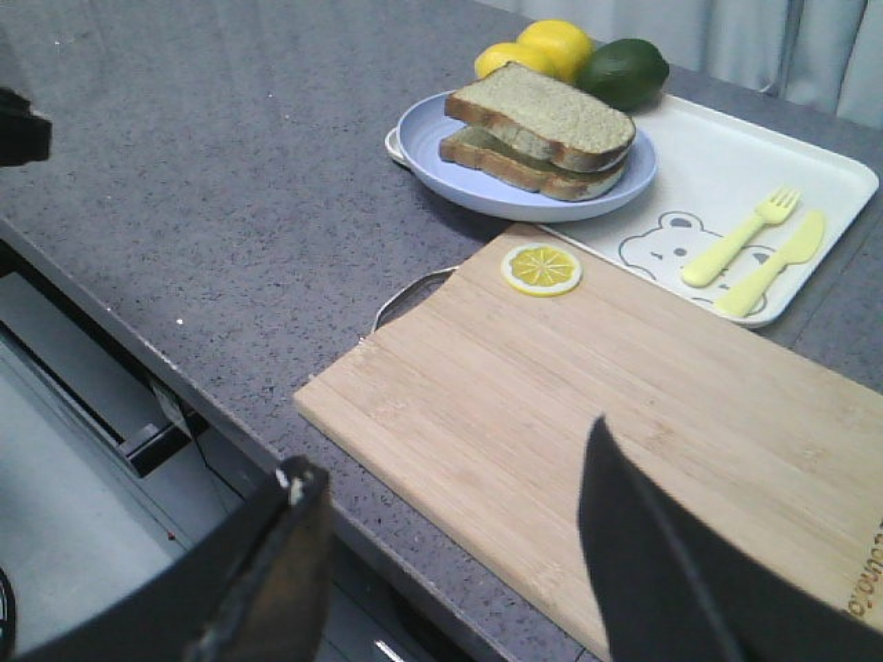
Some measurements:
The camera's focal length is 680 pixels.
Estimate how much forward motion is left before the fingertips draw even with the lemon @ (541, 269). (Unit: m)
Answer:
~0.379 m
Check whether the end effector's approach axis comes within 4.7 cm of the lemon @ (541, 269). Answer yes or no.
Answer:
No
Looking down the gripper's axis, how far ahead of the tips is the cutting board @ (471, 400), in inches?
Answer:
~10.8 in
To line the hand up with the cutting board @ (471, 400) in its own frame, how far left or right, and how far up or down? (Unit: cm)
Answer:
1.6 cm right, 12.4 cm down
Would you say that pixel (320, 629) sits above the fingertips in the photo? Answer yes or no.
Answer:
No
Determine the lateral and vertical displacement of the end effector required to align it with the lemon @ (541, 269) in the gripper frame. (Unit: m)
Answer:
0.070 m right, 0.072 m down
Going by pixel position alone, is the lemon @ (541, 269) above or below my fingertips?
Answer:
Above
